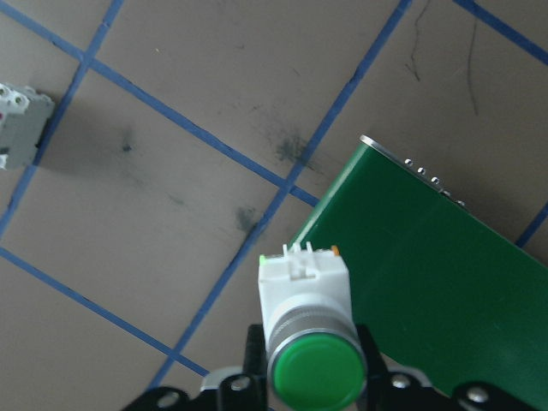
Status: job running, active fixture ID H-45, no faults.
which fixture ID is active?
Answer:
The active fixture ID is H-45.
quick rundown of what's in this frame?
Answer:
A wrist-camera view shows a gripper holding a push button with a green cap and white base over a brown surface gridded with blue lines, with a large green panel on the right and a small grey block at the left edge.
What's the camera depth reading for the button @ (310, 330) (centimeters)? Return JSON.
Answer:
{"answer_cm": 11.2}
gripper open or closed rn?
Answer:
Closed on a part
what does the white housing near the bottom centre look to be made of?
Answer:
Plastic
